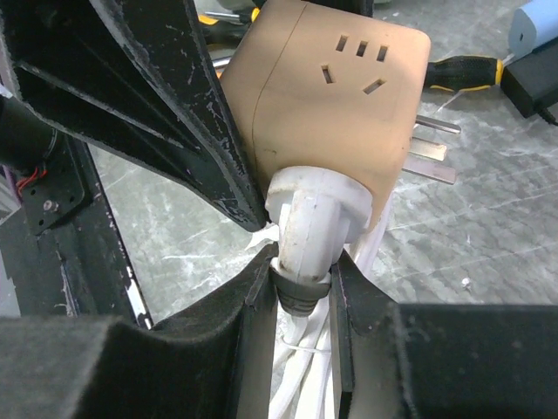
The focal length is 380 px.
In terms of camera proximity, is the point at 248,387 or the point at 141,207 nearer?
the point at 248,387

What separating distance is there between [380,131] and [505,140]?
21.0 centimetres

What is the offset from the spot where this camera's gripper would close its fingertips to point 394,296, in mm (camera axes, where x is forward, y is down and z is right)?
(108, 42, 69)

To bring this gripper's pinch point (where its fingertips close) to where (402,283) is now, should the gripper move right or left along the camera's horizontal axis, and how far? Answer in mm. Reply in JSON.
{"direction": "right", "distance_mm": 75}

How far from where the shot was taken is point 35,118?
40.6cm

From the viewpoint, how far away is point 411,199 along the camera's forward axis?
27.2cm

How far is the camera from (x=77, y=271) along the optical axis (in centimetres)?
37.4

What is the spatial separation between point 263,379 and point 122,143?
0.085 meters

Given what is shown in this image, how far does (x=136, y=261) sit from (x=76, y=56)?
27.5cm

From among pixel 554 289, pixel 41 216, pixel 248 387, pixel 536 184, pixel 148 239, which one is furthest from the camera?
pixel 41 216

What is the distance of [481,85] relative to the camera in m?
0.259

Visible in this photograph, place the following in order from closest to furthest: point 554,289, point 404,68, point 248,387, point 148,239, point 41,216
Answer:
point 248,387, point 404,68, point 554,289, point 148,239, point 41,216

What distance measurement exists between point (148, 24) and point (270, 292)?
8.2 cm

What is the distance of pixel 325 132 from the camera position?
10.2 cm

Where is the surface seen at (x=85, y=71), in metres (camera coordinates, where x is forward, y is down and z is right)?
(0.104, -0.036, -0.050)

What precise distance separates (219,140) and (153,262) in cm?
26.9

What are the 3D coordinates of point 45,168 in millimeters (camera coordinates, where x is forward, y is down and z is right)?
(420, -43, -241)

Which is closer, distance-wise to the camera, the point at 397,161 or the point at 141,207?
the point at 397,161

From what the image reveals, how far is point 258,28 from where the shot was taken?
116mm

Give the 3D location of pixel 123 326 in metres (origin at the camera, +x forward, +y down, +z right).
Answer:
(0.037, 0.011, -0.015)

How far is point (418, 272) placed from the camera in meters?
0.255

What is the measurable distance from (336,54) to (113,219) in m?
0.326

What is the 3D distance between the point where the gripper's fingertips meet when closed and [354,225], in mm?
41

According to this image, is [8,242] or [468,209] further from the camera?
[8,242]

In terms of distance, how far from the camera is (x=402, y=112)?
10.2 cm

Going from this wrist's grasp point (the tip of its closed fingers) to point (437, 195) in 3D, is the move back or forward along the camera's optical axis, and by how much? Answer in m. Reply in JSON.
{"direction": "forward", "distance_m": 0.116}

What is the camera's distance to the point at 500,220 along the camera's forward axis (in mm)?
243
